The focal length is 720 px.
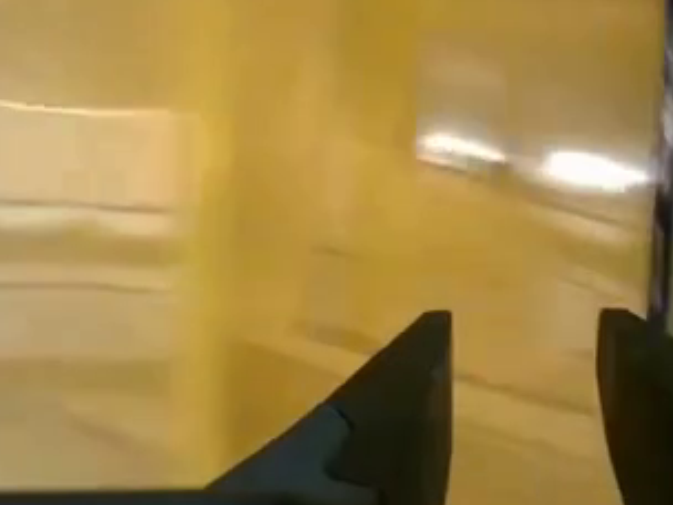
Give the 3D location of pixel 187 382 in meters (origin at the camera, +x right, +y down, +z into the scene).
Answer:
(-0.041, 0.037, 0.217)

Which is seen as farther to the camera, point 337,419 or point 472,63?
point 472,63

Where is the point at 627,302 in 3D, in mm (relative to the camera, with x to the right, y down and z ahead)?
(63, 11, 148)

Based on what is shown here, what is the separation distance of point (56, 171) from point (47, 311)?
44mm

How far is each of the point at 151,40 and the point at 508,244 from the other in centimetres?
11.1

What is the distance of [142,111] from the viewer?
206 mm

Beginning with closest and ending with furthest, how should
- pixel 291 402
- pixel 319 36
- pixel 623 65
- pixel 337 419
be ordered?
pixel 337 419, pixel 623 65, pixel 319 36, pixel 291 402

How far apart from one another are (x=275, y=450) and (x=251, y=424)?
0.478 ft

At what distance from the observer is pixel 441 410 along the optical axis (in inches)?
3.31

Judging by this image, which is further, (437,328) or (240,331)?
(240,331)

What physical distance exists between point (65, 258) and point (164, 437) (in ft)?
0.201

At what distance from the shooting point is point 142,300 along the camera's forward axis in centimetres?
21.9

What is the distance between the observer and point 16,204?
23.8 cm

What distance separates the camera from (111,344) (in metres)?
0.229

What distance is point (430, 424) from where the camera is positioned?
0.252 ft

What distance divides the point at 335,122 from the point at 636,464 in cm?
11.5

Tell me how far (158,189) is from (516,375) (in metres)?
0.111

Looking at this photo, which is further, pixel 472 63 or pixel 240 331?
pixel 240 331

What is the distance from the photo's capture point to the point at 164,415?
0.734 ft

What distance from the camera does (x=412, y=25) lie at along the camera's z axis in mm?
161

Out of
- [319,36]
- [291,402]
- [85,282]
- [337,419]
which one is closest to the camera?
[337,419]

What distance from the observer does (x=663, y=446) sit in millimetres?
76

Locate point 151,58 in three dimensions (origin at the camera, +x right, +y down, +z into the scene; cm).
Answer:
(-4.9, -5.2, 20.1)
